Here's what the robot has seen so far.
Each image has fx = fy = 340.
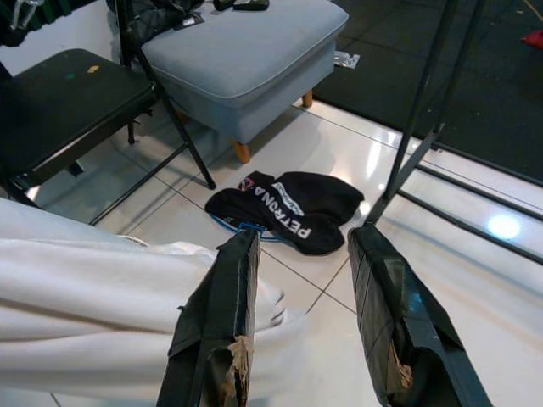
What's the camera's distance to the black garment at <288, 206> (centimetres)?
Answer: About 91.9 cm
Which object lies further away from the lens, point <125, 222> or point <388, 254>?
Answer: Point <125, 222>
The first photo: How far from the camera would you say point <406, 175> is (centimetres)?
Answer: About 83.2 cm
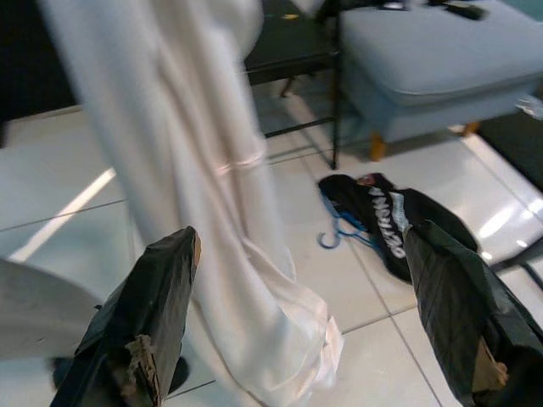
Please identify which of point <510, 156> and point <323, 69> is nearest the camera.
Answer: Point <323, 69>
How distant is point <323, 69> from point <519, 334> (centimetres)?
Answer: About 86.1 cm
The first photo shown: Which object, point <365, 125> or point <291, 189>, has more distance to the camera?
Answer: Point <365, 125>
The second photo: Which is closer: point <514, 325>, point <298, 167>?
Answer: Point <514, 325>
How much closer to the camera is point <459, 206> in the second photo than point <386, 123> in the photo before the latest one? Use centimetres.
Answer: 17.4 cm
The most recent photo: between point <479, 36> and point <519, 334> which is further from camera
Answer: Point <479, 36>
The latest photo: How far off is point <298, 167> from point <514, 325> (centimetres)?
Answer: About 99.5 cm
